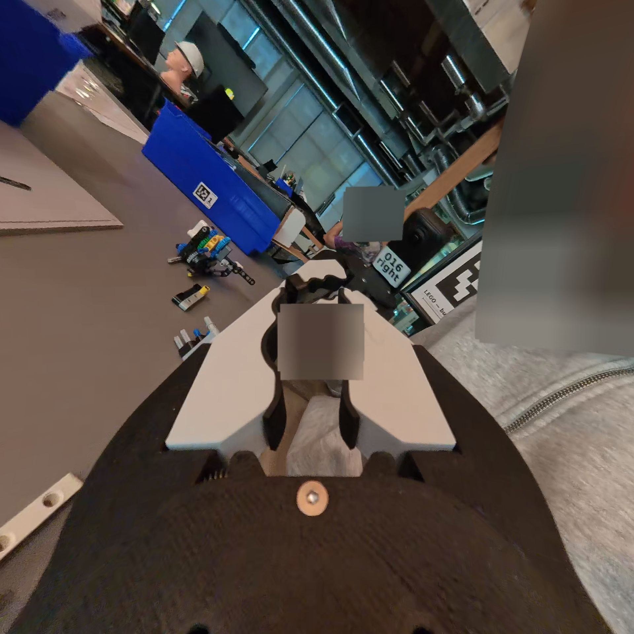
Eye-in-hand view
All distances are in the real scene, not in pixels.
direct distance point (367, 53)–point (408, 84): 78.4 cm.
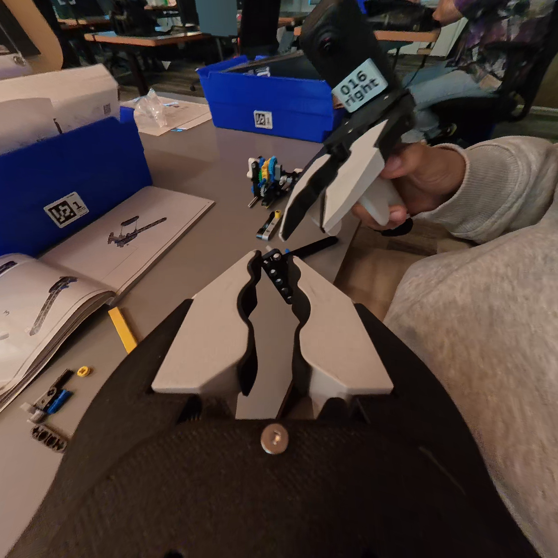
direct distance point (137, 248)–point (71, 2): 508.5 cm.
